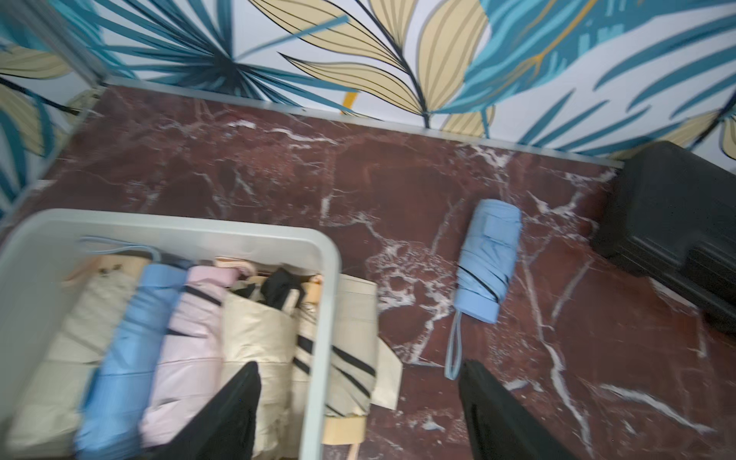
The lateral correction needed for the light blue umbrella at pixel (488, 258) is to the right.
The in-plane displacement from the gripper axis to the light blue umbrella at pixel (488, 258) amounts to 6 in to the right and 4 in down.
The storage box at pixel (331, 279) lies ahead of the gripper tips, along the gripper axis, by 5 in.
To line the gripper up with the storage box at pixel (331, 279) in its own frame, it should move 1 in to the left and 2 in down.
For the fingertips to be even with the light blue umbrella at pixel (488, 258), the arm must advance 9 in.
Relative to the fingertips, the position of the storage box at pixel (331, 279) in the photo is higher.
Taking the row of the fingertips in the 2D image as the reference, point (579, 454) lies below it.
